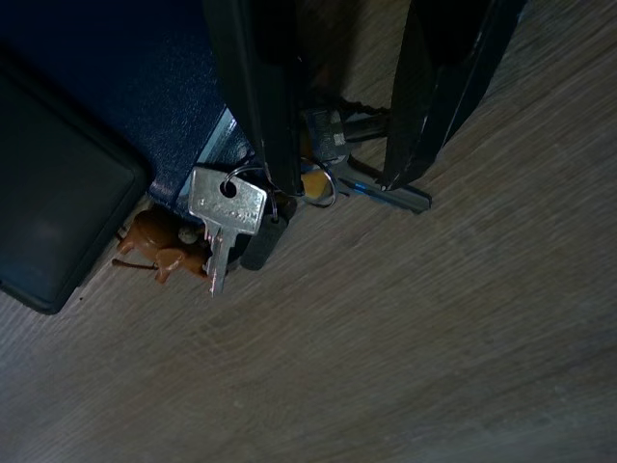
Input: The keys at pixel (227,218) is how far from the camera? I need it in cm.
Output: 13.3 cm
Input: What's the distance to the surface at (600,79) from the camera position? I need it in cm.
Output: 10.3 cm
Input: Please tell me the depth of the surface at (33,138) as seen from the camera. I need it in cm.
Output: 12.0 cm
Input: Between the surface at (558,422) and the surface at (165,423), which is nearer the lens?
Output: The surface at (558,422)
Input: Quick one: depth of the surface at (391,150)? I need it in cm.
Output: 10.1 cm
